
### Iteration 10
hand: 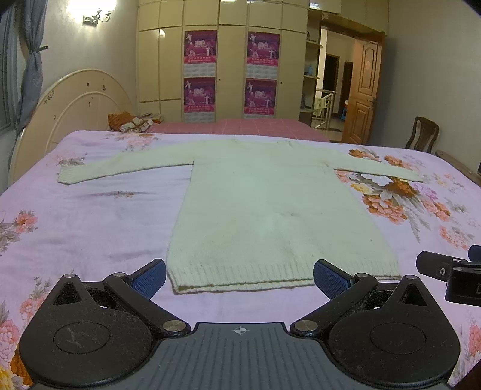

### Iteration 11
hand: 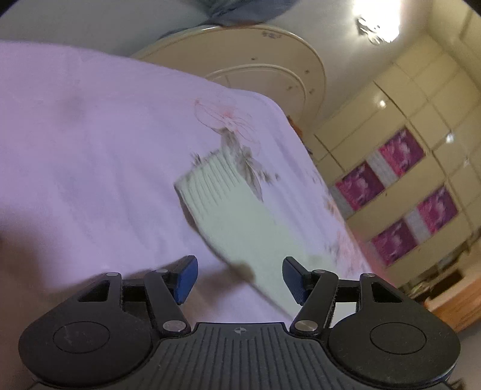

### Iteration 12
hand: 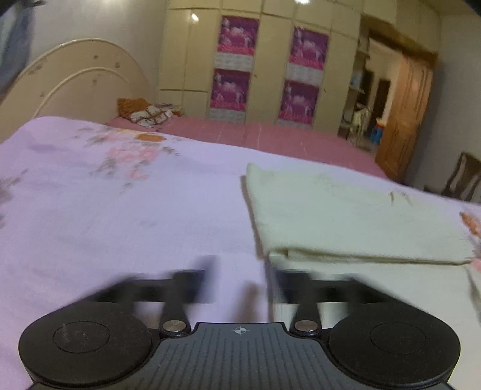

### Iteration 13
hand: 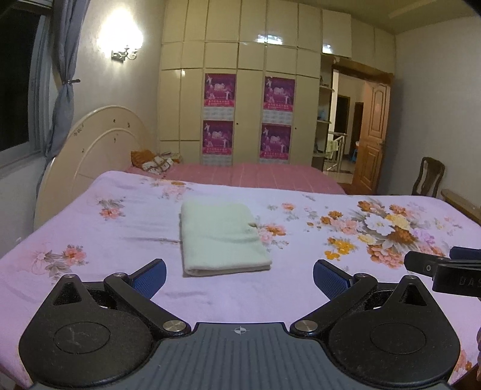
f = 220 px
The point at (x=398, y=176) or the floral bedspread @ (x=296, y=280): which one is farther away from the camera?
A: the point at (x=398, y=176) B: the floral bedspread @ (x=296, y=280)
A: the point at (x=398, y=176)
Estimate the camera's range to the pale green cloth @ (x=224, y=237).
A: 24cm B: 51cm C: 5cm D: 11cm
B: 51cm
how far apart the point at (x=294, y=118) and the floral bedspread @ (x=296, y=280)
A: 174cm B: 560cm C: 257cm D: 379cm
C: 257cm
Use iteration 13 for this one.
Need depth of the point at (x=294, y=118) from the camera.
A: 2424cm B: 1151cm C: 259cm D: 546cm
C: 259cm
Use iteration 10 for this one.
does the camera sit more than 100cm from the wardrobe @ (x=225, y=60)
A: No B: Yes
B: Yes
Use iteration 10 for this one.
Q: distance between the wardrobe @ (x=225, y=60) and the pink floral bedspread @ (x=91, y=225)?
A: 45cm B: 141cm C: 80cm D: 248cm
D: 248cm
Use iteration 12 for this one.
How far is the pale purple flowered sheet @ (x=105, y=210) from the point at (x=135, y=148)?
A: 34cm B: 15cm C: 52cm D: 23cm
B: 15cm
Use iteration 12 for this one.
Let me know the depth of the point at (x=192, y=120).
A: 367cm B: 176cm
B: 176cm
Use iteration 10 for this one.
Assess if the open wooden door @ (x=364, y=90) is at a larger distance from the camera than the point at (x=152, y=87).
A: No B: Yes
B: Yes
